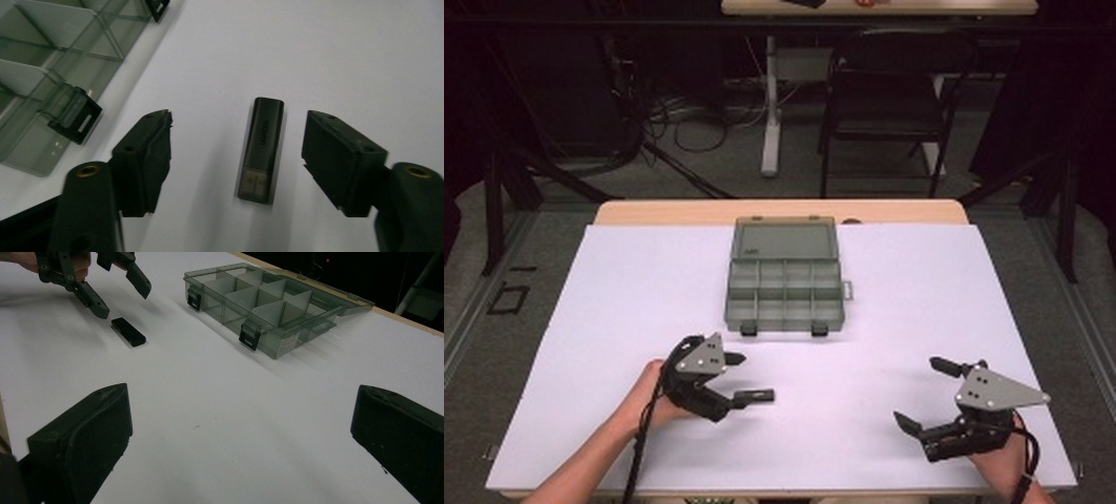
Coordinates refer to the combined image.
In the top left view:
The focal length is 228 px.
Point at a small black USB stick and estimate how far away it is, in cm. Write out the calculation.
Location: (262, 148)
Edge pixels: (252, 201), (272, 98)
Size in pixels = √((272 - 252)² + (201 - 98)²) = 105 px
True size ≈ 6.2 cm
Distance from the camera = focal length × true size / size in pixels = 228 × 6.2 / 105 = 13.5 cm
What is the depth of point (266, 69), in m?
0.164
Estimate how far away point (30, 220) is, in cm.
6.2
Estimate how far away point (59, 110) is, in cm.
12.2
